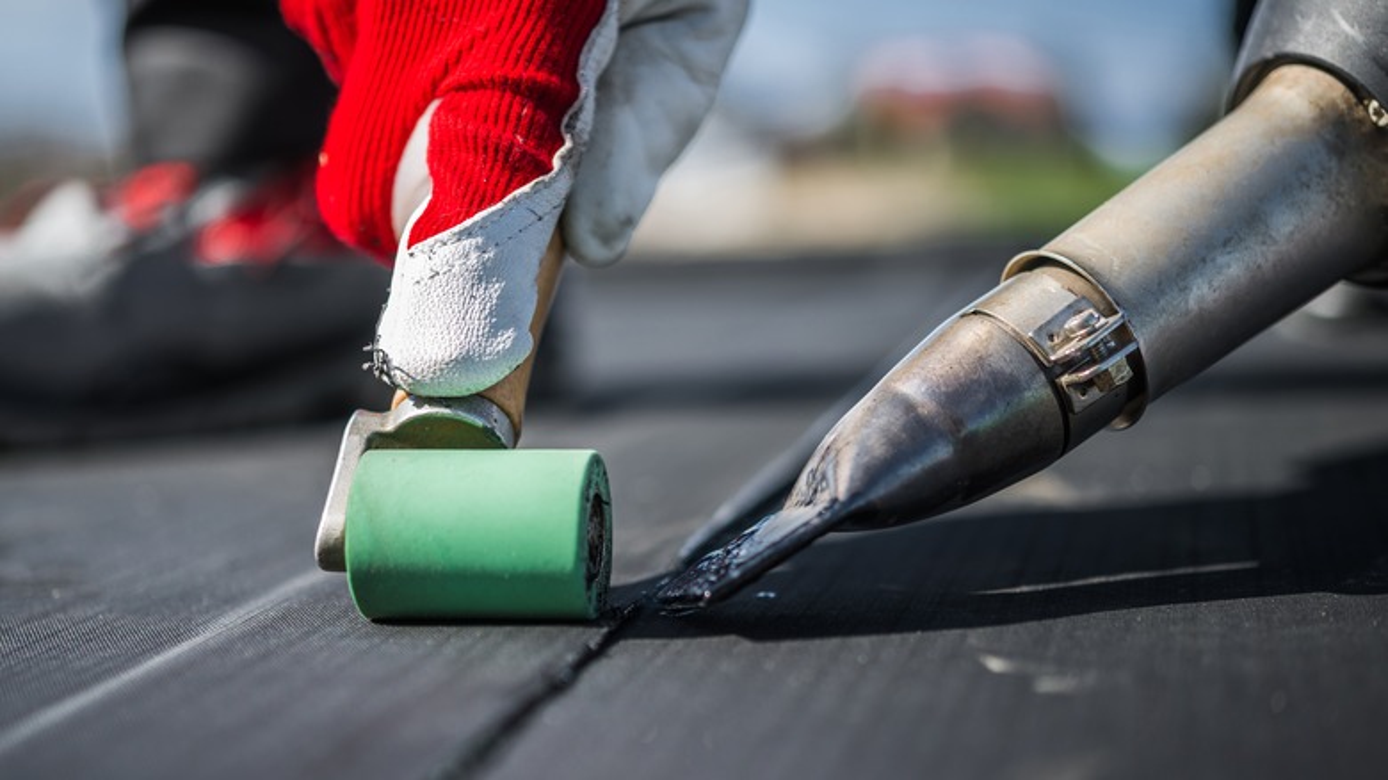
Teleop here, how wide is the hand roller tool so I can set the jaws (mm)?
47 mm
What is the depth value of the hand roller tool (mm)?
380 mm
